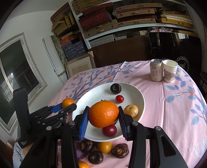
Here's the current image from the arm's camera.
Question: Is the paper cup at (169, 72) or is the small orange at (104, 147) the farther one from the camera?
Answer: paper cup

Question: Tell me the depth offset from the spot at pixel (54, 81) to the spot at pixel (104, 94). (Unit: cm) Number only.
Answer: -92.4

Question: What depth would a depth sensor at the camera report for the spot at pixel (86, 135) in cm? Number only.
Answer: 19.0

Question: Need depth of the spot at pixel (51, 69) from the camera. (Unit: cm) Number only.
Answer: 121.3

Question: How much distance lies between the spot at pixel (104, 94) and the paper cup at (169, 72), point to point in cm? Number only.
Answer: 30.1

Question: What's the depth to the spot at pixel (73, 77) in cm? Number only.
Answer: 69.3

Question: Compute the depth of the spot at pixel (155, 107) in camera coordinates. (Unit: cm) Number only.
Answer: 21.5

